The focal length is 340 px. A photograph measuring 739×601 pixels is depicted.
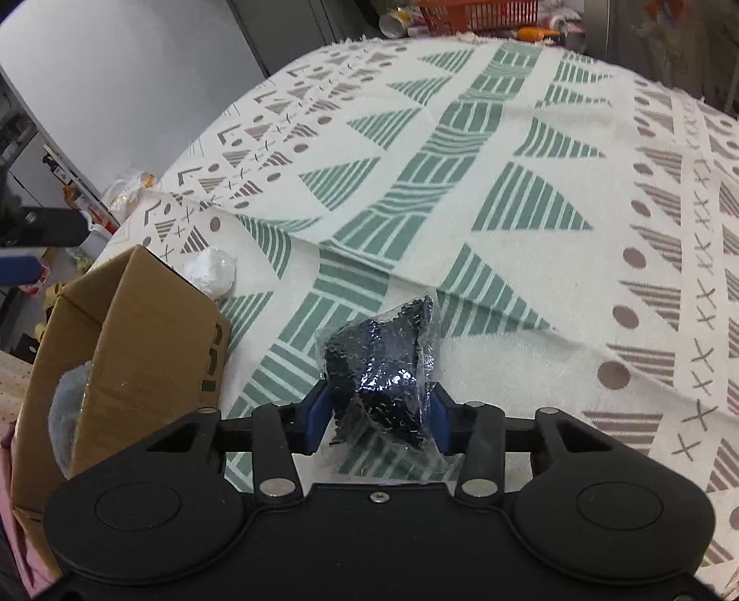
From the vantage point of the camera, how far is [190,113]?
1102 millimetres

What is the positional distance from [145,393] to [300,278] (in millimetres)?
129

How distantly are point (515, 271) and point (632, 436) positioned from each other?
0.366 ft

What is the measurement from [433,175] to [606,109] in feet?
0.616

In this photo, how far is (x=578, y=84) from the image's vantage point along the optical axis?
0.865ft

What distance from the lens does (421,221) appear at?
21.4 centimetres

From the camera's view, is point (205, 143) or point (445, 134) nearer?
point (445, 134)

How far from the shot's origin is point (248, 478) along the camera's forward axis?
0.169 m

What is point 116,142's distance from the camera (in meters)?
0.898

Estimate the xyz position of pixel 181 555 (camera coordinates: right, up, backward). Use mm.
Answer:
(-29, -37, -34)

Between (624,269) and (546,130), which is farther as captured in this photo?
(546,130)

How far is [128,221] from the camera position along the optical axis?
1.254 ft

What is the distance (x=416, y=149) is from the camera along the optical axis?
0.896 feet

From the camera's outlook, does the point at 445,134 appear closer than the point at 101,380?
No

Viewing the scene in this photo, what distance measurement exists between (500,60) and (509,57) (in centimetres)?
1.7

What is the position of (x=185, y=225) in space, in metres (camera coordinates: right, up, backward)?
(-0.202, 0.082, -0.313)

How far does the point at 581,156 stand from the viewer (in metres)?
0.215

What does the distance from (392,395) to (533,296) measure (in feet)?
0.328

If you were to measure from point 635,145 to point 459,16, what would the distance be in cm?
34.5

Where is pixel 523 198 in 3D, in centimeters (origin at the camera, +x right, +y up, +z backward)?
(9.4, 6.9, -20.3)

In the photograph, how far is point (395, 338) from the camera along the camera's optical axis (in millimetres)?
136

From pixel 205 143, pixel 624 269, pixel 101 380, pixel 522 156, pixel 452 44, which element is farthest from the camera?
pixel 205 143

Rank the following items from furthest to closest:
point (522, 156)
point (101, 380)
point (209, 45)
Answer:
1. point (209, 45)
2. point (522, 156)
3. point (101, 380)
